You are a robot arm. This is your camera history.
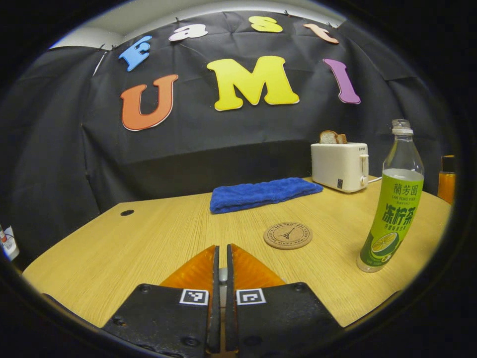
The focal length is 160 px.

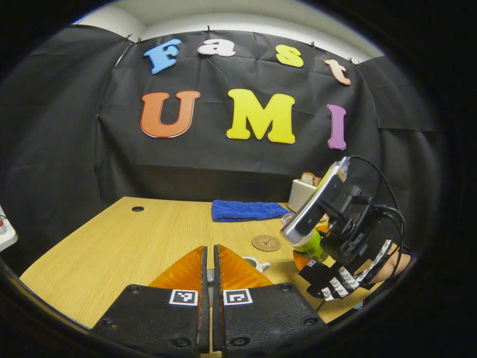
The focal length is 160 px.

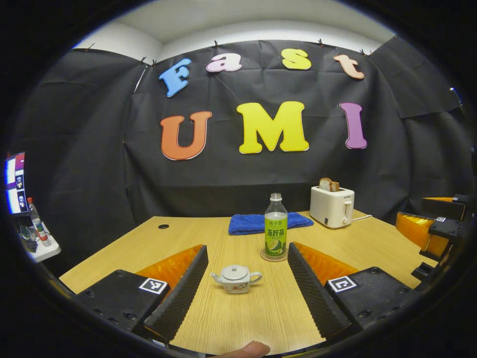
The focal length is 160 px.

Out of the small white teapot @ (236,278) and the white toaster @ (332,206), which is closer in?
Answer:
small white teapot
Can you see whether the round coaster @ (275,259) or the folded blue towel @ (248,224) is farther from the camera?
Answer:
folded blue towel
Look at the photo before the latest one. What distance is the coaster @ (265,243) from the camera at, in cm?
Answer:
42.2
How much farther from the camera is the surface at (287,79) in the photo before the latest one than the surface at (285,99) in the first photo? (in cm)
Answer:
15.9
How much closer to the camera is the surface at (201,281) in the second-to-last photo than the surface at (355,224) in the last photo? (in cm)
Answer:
40.8
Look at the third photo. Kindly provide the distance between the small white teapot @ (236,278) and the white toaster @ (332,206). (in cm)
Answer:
43.1
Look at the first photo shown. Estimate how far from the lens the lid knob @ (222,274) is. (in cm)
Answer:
9.2
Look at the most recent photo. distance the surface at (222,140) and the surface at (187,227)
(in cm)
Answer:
48.4
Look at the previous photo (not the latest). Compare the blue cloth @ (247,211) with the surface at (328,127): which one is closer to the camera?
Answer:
blue cloth @ (247,211)
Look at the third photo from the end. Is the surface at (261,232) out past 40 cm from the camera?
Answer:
Nope.
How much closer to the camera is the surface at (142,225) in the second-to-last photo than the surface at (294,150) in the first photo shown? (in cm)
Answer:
14.2
